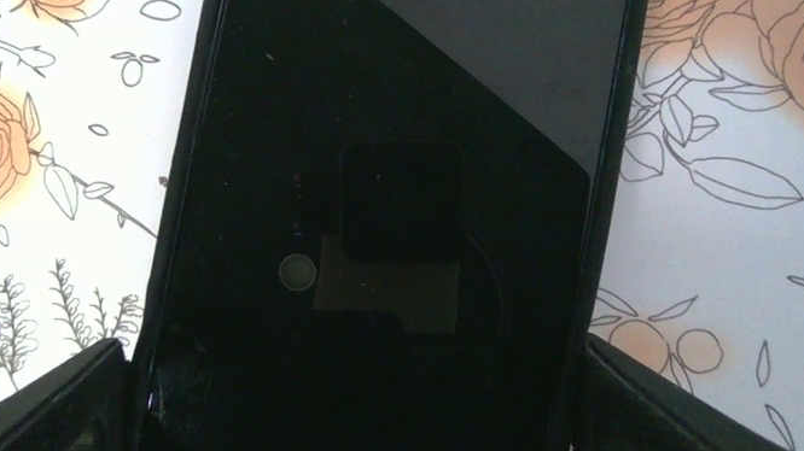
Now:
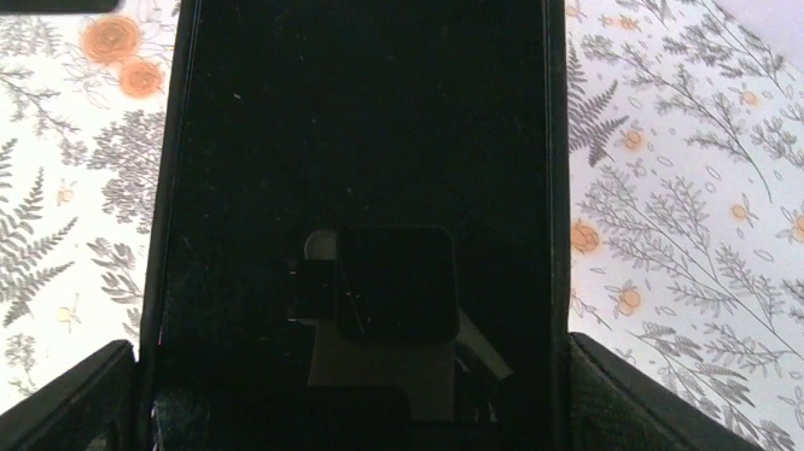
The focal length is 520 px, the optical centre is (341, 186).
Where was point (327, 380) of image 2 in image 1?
moved
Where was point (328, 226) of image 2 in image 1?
moved
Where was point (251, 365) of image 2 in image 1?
moved
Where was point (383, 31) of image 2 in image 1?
moved
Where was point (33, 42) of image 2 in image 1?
out of view
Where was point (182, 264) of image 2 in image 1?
on the gripper
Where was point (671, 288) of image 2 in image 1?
out of view
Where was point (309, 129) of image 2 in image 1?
moved
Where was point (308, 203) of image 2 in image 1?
moved
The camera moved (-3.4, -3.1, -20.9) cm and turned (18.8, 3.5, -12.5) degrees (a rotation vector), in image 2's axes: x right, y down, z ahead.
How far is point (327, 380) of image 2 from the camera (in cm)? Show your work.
Match in image 1: it moved, so can't triangulate
Estimated depth ≈ 8.8 cm
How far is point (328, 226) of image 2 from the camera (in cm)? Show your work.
Match in image 1: it moved, so can't triangulate
Estimated depth ≈ 9.1 cm
